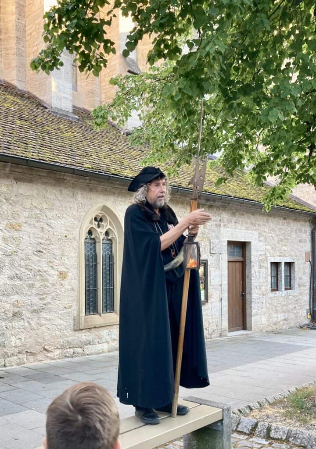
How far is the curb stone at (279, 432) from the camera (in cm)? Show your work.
Endpoints: (270, 430), (288, 435)
Real span ≈ 18.1 cm
Span in the image = √((288 - 270)² + (435 - 430)²) = 19 px
Focal length ≈ 500 px
Depth = focal length · real span / span in the image = 500 · 18.1 / 19 = 476.3 cm
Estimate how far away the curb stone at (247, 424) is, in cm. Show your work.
Endpoints: (237, 423), (255, 428)
Real span ≈ 18.2 cm
Span in the image = √((255 - 237)² + (428 - 423)²) = 19 px
Depth = focal length · real span / span in the image = 500 · 18.2 / 19 = 478.9 cm
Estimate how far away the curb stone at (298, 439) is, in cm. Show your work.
Endpoints: (291, 431), (311, 437)
Real span ≈ 19.5 cm
Span in the image = √((311 - 291)² + (437 - 431)²) = 21 px
Depth = focal length · real span / span in the image = 500 · 19.5 / 21 = 464.3 cm
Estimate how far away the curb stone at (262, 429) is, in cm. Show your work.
Endpoints: (265, 421), (260, 437)
Real span ≈ 16.0 cm
Span in the image = √((265 - 260)² + (437 - 421)²) = 17 px
Depth = focal length · real span / span in the image = 500 · 16.0 / 17 = 470.6 cm
